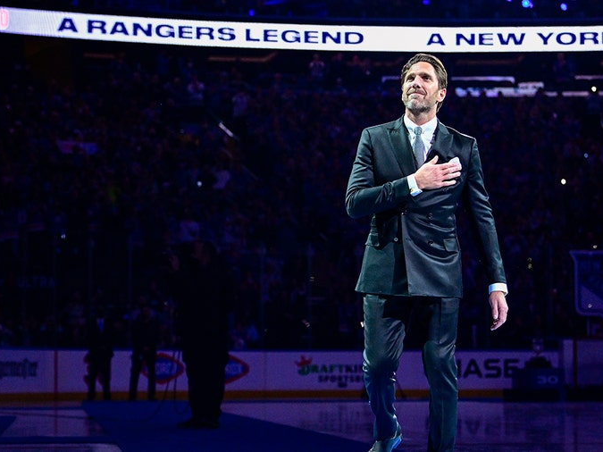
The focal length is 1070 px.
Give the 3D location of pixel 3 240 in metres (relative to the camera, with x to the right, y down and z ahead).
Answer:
(-5.07, 0.25, 18.21)

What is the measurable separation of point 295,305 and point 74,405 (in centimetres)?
450

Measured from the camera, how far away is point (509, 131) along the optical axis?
84.8ft

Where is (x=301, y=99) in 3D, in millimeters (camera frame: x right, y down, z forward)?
(0, -3162, 26705)

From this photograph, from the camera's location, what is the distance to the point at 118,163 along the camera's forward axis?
2312 centimetres

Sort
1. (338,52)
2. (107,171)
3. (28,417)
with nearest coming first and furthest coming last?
(28,417) < (107,171) < (338,52)

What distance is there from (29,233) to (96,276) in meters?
1.35

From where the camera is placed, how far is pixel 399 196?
15.9 feet

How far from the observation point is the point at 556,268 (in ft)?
66.7

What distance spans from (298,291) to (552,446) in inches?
425

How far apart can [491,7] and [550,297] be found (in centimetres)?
1378

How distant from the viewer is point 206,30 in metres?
27.2

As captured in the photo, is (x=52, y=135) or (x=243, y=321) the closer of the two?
(x=243, y=321)

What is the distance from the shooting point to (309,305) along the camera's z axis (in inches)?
744

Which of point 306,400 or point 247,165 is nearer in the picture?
point 306,400

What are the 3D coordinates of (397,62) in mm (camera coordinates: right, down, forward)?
(2770, -4751, 30909)

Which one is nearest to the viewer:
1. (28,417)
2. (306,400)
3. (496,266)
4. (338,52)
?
(496,266)

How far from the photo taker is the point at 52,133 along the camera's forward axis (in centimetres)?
2344

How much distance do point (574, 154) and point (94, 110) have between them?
11278mm

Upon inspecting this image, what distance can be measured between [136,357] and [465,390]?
19.2ft

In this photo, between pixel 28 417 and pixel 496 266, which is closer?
pixel 496 266

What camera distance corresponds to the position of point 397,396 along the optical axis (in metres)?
18.4

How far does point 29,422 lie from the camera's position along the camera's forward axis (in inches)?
481
